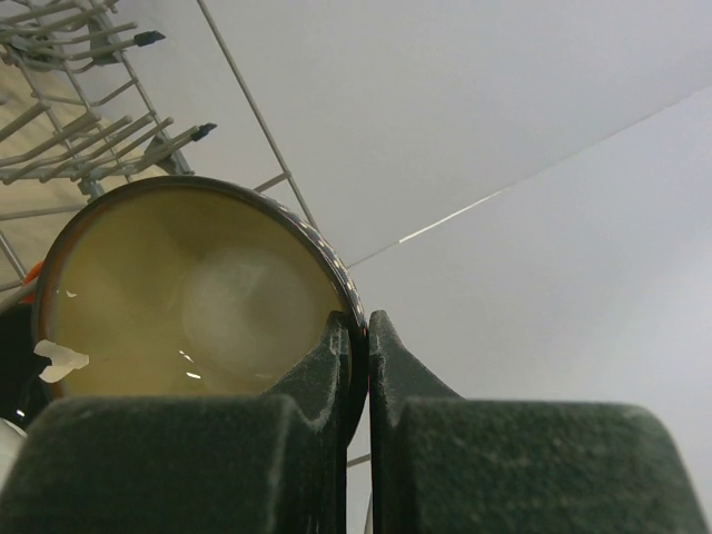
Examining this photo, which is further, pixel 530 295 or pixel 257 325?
pixel 530 295

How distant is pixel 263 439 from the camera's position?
0.107 ft

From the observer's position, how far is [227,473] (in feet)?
0.102

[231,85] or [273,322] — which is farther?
[231,85]

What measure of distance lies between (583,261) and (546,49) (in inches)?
10.29

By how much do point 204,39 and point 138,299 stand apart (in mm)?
354

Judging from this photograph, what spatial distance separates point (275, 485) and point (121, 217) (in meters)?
0.139

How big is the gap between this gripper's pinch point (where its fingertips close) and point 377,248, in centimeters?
56.5

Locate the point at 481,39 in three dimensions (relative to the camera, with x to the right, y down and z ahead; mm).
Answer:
(132, -261, 484)

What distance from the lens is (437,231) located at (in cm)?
67.9

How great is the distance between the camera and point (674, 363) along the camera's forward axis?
45.1 centimetres

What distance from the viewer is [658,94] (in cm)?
59.8

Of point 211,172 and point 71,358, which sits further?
point 211,172

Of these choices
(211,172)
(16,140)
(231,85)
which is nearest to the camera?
(16,140)

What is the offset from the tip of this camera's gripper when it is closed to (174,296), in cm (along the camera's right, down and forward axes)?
(-7.1, -0.7, 1.6)

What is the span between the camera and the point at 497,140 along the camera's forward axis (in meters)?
0.600

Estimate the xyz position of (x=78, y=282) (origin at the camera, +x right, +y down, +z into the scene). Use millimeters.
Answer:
(-100, 3, 151)

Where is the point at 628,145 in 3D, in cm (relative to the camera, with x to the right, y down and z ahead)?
(37.2, -17.9, 60.7)

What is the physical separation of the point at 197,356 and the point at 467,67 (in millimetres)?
472

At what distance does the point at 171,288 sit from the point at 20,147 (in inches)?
9.81

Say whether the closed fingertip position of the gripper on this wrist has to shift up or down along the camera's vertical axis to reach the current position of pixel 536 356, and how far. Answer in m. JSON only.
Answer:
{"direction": "down", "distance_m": 0.084}

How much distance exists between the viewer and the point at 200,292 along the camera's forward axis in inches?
6.51

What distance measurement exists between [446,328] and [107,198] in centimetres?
50.0

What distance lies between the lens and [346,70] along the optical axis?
1.559 feet

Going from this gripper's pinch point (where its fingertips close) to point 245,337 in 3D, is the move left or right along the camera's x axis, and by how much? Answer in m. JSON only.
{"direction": "left", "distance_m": 0.044}

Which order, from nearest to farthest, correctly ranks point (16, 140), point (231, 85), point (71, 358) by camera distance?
point (71, 358)
point (16, 140)
point (231, 85)

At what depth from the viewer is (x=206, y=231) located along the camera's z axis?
0.153 meters
